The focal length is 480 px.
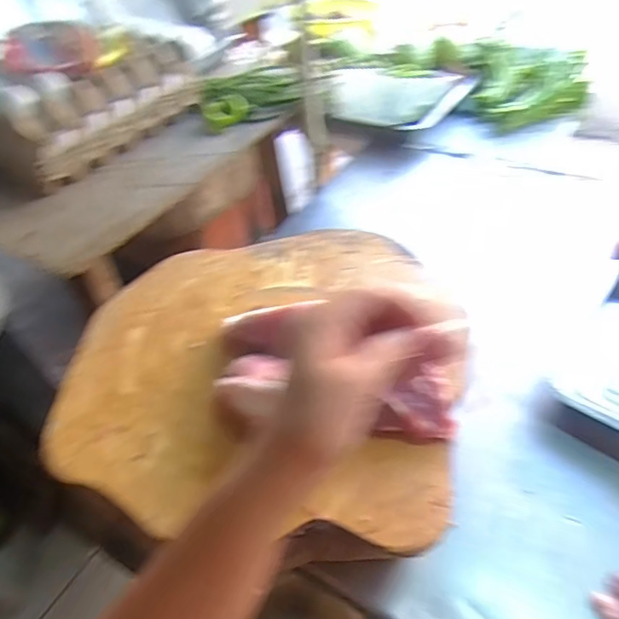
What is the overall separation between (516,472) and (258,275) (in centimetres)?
35.3

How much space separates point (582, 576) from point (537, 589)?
0.135 ft

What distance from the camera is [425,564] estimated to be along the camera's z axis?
0.439 metres

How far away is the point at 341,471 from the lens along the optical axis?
0.397 meters

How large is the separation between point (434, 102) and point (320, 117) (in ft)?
0.996

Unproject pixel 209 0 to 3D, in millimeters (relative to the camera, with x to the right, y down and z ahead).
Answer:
(-231, -712, 1107)

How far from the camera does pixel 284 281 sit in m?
0.569

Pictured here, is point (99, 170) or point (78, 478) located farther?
point (99, 170)

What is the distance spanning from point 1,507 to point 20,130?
0.915m

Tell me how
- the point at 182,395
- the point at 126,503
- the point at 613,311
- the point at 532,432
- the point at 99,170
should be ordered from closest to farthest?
the point at 126,503 < the point at 182,395 < the point at 532,432 < the point at 613,311 < the point at 99,170

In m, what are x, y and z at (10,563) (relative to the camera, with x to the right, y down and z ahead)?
(-0.693, 0.589, 1.115)

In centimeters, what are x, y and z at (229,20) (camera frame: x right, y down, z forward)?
(-19.3, -70.1, 116.4)

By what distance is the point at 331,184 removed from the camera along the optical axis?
87.1cm

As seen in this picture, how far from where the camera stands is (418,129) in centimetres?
93.2

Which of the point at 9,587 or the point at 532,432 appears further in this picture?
the point at 9,587

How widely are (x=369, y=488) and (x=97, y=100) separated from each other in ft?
1.949

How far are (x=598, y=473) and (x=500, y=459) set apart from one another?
90mm

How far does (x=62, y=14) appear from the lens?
173.4 cm

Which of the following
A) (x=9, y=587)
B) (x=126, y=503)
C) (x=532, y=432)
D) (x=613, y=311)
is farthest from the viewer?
(x=9, y=587)

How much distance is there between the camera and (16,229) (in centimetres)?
58.5

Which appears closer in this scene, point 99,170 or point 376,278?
point 376,278

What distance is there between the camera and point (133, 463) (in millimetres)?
418

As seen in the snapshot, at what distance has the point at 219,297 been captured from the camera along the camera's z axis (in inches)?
21.70
